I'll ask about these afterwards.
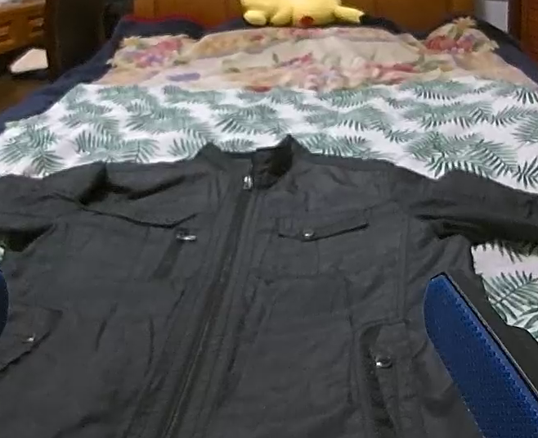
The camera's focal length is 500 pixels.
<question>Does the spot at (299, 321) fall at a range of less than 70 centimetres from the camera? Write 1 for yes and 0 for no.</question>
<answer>1</answer>
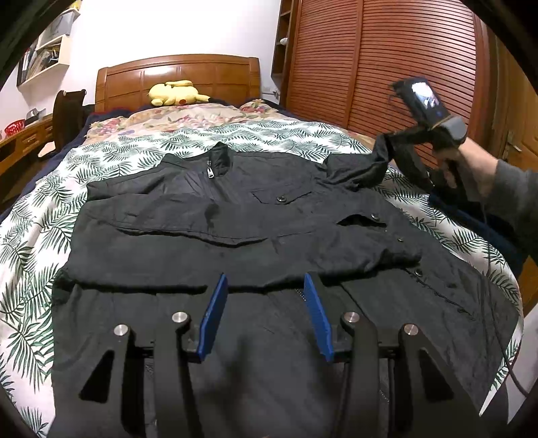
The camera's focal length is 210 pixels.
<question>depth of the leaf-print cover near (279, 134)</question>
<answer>approx. 73.6 centimetres</answer>
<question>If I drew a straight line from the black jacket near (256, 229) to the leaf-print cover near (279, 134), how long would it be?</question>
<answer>approx. 57.9 centimetres</answer>
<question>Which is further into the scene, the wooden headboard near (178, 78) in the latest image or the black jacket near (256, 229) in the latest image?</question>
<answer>the wooden headboard</answer>
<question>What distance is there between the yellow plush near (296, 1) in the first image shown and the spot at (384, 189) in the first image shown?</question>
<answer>approx. 130.3 centimetres</answer>
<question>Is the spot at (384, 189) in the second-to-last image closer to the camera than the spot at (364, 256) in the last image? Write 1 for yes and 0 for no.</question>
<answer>0</answer>
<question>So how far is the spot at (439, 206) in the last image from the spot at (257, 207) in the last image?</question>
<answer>approx. 44.3 centimetres</answer>
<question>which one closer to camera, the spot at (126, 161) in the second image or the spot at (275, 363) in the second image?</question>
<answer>the spot at (275, 363) in the second image</answer>
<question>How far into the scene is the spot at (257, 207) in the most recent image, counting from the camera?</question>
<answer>approx. 32.3 centimetres</answer>
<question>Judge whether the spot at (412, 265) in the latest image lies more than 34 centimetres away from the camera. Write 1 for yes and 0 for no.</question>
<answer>0</answer>
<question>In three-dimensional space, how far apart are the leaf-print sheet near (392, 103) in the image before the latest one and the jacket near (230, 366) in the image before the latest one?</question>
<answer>approx. 79.8 centimetres</answer>
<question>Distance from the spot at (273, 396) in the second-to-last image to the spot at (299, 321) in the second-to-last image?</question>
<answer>approx. 10.1 centimetres</answer>
